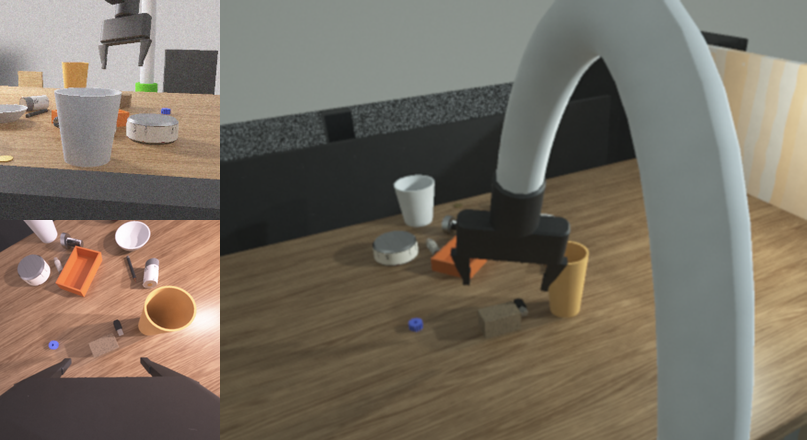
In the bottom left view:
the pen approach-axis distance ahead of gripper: 15.1 cm
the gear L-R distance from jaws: 13.2 cm to the left
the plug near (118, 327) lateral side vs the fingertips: right
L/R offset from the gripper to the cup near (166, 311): 12.1 cm to the right
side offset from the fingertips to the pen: 7.0 cm to the right
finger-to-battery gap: 23.0 cm
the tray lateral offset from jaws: 7.7 cm to the left
